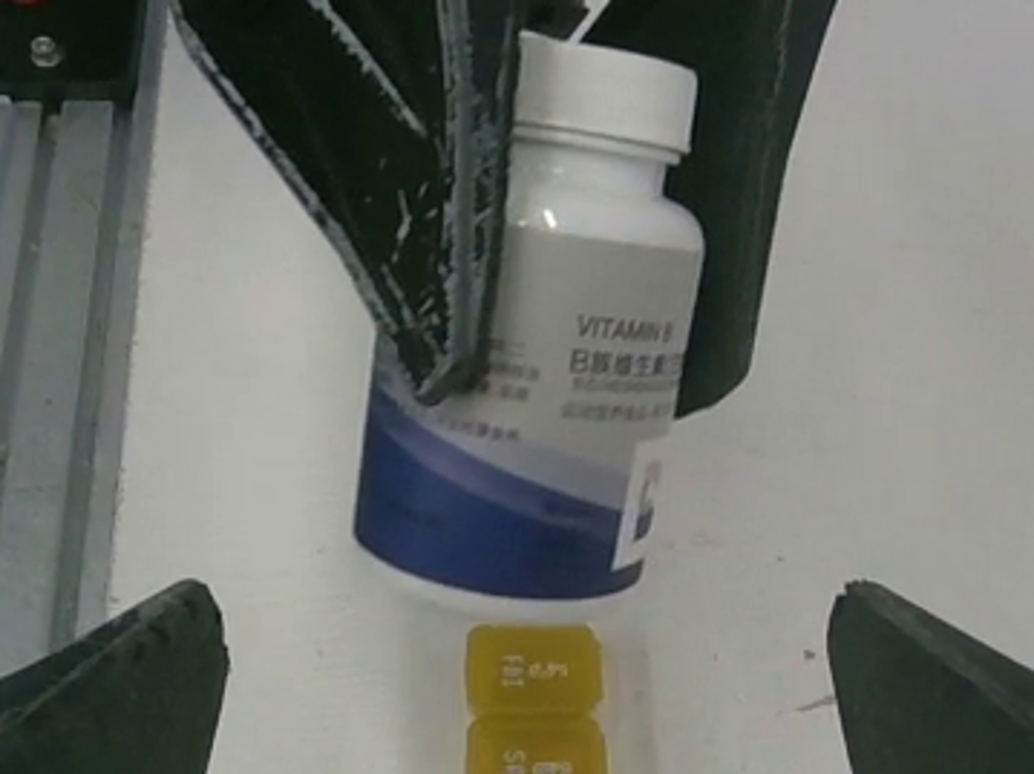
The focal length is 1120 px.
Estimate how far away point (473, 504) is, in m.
0.169
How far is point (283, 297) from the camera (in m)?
0.427
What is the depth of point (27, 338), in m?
0.416
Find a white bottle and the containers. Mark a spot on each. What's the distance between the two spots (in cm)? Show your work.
White bottle: pixel (542, 326), depth ~ 16.0 cm
Containers: pixel (531, 723), depth ~ 33.5 cm
Gap in the image plane ~ 9.5 cm
Depth gap = 33.5 - 16.0 = 17.5 cm
Straight-line distance = sqrt(gap in the image plane**2 + depth gap**2) = sqrt(9.5**2 + 17.5**2) = 19.9 cm
